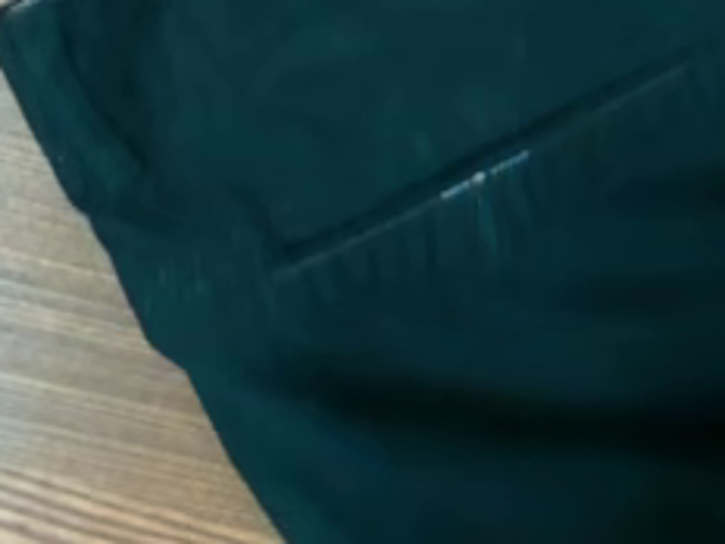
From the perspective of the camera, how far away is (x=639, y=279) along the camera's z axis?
297 millimetres

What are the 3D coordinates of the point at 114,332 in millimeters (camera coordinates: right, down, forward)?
(-70, 17, 285)

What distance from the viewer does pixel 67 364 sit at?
0.29m

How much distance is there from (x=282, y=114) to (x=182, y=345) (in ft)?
0.23

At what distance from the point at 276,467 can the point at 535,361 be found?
0.266 feet

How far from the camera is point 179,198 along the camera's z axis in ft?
0.89

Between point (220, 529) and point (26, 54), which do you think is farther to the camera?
point (220, 529)

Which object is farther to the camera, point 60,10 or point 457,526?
point 457,526

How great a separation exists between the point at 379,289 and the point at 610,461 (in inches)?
3.58

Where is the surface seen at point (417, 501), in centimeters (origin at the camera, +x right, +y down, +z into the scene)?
(1.5, 6.7, 31.0)

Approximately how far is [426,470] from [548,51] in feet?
0.41

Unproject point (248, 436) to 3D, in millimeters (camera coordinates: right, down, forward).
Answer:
(-34, 47, 297)

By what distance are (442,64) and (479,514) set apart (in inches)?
5.30

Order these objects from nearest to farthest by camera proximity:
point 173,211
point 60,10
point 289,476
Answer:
point 60,10
point 173,211
point 289,476

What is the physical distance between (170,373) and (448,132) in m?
0.10

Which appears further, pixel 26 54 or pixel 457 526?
pixel 457 526

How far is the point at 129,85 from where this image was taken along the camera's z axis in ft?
0.85

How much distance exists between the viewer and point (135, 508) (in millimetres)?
304

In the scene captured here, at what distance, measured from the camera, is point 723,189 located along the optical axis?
0.962 feet

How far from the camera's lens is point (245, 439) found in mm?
298

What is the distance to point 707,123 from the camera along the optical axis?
0.29m

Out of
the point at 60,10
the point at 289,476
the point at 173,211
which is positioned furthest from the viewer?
the point at 289,476

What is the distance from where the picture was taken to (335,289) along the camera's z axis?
284 millimetres
